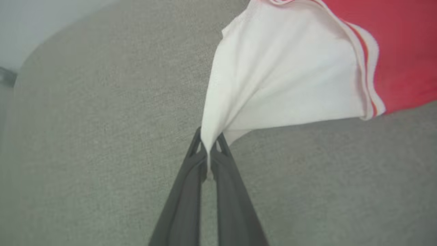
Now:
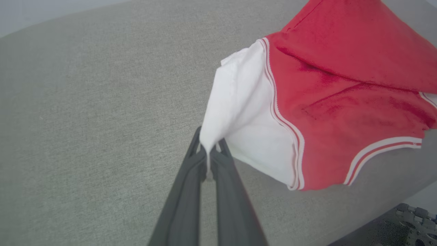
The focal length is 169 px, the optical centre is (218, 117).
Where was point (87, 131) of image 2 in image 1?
[152, 158]
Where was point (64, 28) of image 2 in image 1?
[102, 25]
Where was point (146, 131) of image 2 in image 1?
hidden
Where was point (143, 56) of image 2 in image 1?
[203, 49]
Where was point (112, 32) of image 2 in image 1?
[157, 22]
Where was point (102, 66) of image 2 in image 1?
[155, 69]
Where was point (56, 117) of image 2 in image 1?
[112, 140]
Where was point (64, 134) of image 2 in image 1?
[126, 162]
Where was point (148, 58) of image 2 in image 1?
[210, 51]
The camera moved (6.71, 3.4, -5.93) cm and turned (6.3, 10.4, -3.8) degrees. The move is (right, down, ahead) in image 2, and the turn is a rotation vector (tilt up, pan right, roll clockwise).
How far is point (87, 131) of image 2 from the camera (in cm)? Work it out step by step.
Match in image 1: (152, 158)
Lens distortion: too large to triangulate
Depth by eye ~ 20.5 cm
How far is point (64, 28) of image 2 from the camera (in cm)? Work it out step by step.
Match in image 1: (102, 25)
Lens distortion: too large to triangulate
Depth by eye ~ 30.0 cm
